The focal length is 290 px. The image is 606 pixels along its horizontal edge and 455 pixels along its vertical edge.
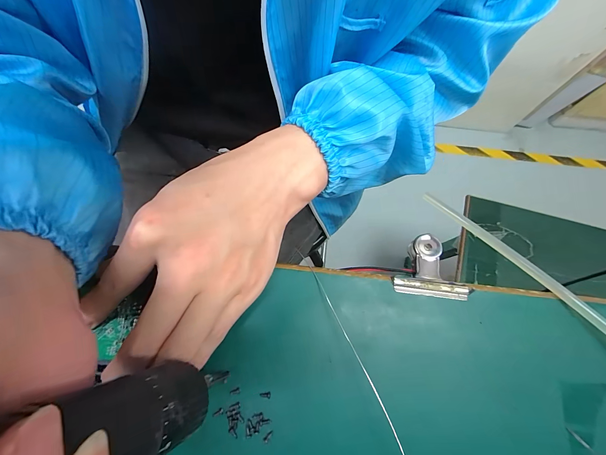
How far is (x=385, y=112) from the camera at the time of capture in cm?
19.5

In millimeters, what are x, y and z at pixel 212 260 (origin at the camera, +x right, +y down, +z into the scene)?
(-49, 18, 155)

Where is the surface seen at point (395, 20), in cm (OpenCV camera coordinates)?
(6.7, -15.1, 20.9)

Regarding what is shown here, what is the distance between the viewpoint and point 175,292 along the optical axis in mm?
148

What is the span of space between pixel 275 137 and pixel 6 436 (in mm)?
176

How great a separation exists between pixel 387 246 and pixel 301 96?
4.678ft

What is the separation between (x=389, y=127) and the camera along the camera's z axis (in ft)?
0.656

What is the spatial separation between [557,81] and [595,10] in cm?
17.8

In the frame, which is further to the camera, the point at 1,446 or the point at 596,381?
the point at 596,381

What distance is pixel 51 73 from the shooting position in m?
0.213

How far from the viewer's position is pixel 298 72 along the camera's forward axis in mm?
245

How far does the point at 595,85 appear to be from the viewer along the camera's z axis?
926mm

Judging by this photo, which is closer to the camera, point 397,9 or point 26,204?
point 26,204

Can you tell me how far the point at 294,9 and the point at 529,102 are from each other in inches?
43.64

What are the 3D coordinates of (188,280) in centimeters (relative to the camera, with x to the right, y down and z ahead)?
(-6.0, 2.8, 15.0)

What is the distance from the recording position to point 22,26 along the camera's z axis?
0.200m

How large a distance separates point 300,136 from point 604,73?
4.028ft

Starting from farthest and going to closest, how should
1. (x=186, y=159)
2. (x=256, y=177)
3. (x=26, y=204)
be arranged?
(x=186, y=159) → (x=256, y=177) → (x=26, y=204)

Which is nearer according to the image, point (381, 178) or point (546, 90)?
point (381, 178)

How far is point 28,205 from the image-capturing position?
0.427 ft

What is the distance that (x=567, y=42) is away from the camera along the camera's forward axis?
2.632ft

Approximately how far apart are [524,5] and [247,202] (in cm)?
28.3

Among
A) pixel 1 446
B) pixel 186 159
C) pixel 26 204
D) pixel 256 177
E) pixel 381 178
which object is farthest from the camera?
pixel 186 159
